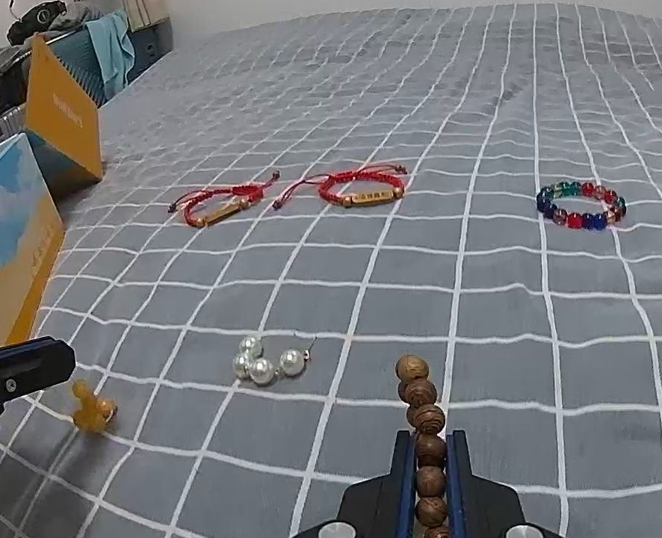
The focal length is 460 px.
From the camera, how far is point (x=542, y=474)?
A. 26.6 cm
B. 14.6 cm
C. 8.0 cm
B
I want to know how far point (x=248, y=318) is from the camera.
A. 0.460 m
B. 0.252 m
B
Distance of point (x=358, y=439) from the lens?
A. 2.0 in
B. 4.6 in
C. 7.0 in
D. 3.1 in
C
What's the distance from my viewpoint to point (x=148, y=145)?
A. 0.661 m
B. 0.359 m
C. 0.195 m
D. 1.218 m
A
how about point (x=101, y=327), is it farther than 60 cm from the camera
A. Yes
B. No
B
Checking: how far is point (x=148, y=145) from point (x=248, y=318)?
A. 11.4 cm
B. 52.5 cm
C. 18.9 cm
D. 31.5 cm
B
